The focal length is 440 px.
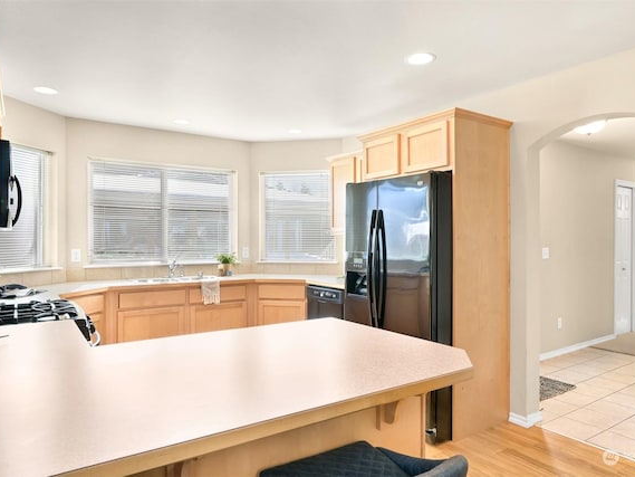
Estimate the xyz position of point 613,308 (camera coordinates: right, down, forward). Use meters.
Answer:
(3.84, 0.91, 5.57)

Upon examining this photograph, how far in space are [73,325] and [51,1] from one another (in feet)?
5.13

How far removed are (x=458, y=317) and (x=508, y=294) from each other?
56 cm

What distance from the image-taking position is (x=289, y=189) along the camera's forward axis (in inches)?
205

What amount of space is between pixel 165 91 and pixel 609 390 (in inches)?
177

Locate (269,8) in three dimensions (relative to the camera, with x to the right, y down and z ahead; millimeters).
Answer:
(-236, -1134, 2159)

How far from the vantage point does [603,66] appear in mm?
2670

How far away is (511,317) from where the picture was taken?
125 inches

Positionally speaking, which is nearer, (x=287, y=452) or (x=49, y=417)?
(x=49, y=417)

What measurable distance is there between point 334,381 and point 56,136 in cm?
406

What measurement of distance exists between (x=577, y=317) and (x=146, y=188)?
16.9 ft

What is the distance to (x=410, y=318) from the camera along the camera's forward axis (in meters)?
2.94

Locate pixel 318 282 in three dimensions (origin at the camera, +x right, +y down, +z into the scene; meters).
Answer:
(0.01, 0.42, 4.20)

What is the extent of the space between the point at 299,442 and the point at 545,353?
4.32 m

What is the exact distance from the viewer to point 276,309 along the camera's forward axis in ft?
14.9

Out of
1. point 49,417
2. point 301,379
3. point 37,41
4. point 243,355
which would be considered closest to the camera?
point 49,417

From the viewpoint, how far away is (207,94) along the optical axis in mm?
3488

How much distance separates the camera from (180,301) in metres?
4.24

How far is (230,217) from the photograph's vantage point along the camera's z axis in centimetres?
521

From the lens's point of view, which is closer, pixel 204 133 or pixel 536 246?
pixel 536 246

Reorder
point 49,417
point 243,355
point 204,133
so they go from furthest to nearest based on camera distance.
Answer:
point 204,133 > point 243,355 > point 49,417

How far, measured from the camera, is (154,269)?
4.71 m

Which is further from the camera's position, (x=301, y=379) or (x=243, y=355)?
(x=243, y=355)
